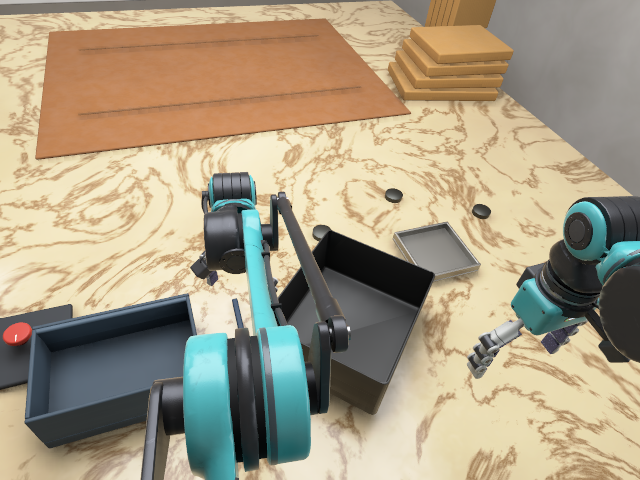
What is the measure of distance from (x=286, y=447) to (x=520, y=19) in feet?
11.447

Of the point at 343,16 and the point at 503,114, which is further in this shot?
the point at 343,16

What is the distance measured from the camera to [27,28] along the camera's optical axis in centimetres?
208.5

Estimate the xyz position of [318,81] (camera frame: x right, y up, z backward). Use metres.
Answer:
(-0.006, 0.678, -1.935)

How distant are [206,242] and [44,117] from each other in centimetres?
135.0

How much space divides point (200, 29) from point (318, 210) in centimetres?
138.6

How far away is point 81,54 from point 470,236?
5.771 ft

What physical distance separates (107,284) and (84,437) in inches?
14.98

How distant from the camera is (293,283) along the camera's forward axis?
3.328 ft

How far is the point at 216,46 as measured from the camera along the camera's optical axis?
2093mm

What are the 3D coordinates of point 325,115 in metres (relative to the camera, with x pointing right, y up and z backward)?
(0.021, 0.480, -1.745)

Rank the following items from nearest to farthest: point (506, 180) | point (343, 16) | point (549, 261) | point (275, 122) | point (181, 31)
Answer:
point (549, 261) → point (506, 180) → point (275, 122) → point (181, 31) → point (343, 16)

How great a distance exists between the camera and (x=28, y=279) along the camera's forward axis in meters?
1.110

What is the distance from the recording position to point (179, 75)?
1.871 metres

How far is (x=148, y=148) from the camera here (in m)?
1.521

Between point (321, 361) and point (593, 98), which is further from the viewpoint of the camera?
point (593, 98)

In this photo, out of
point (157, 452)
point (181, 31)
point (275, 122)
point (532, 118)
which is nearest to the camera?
point (157, 452)

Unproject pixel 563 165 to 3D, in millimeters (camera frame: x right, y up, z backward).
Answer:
(891, 273, -1656)

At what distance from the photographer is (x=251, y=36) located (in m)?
2.204

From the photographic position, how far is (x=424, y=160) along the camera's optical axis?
63.21 inches

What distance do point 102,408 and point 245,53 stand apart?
1708 millimetres

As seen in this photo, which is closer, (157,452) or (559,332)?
(157,452)

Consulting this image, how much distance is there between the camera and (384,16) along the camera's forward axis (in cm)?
257.2
